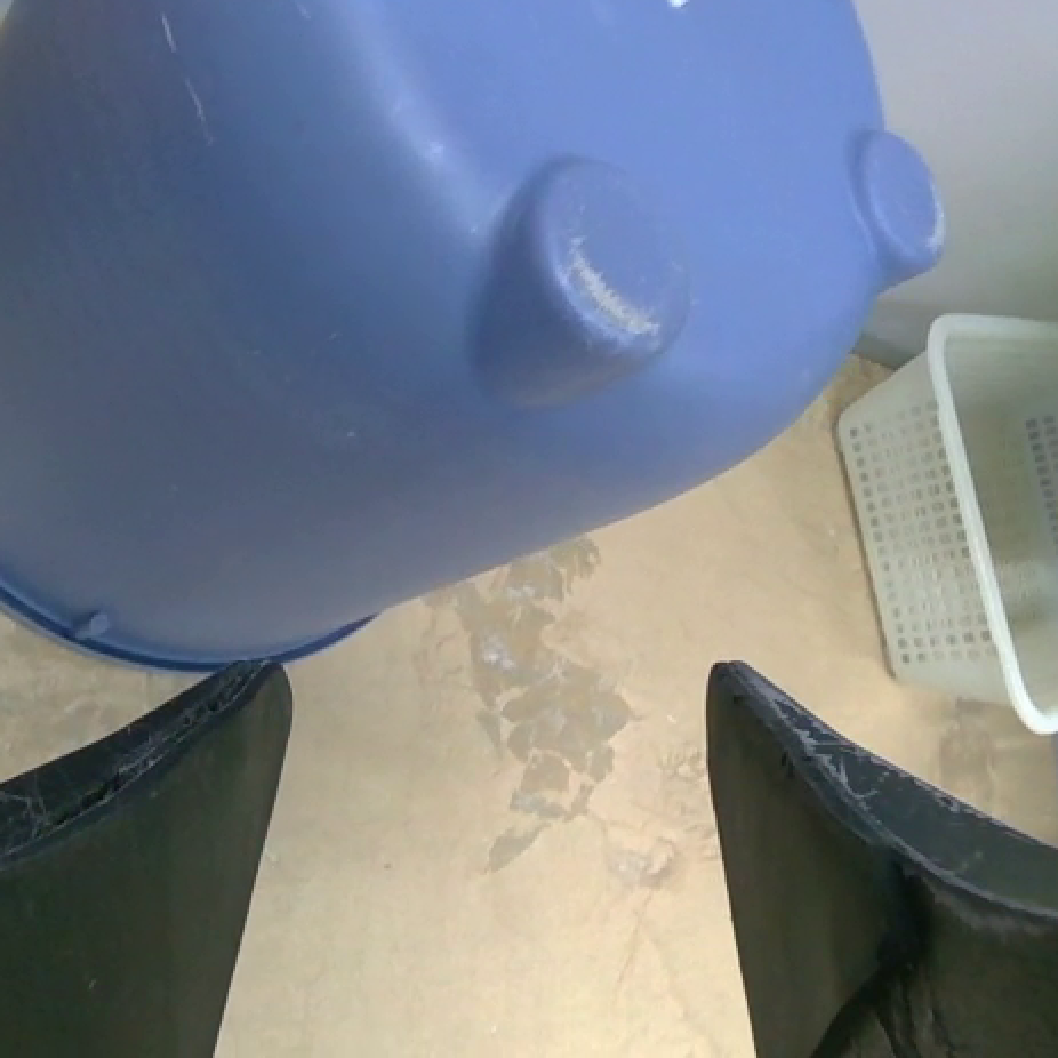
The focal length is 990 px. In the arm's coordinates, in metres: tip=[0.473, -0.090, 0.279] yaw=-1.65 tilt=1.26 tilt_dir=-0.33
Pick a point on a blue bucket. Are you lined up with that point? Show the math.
Blue bucket: at (339, 305)
Where the gripper would land, going straight down: (55, 780)
Error right in the picture: about -0.020 m (measured in the arm's xy plane; from this camera angle, the point appears right of the landing spot)
Error up in the picture: about 0.067 m
Picture right, in the arm's axes = (cos(yaw), sin(yaw)) = (cos(-1.65), sin(-1.65)) = (-0.079, -0.997)
Picture up, in the arm's axes = (-sin(yaw), cos(yaw)) = (0.997, -0.079)
Move = error right * picture right + error up * picture up = -0.020 * (-0.079, -0.997) + 0.067 * (0.997, -0.079) = (0.068, 0.015) m
New position = tip + move = (0.473, -0.090) + (0.068, 0.015) = (0.541, -0.075) m
Length of the move = sqrt(0.068^2 + 0.015^2) = 0.070 m
Lined up (within 0.02 m)? 0.070 >= 0.02, so no
